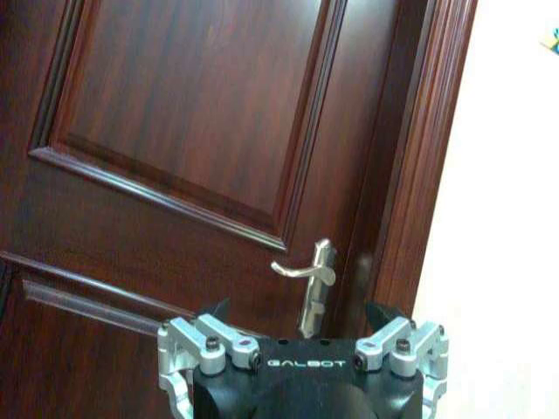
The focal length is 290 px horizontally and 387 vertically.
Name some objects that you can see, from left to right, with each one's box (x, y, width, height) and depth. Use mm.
brown wooden door: [0, 0, 433, 352], 498 mm
silver door handle: [271, 239, 65, 100], 521 mm

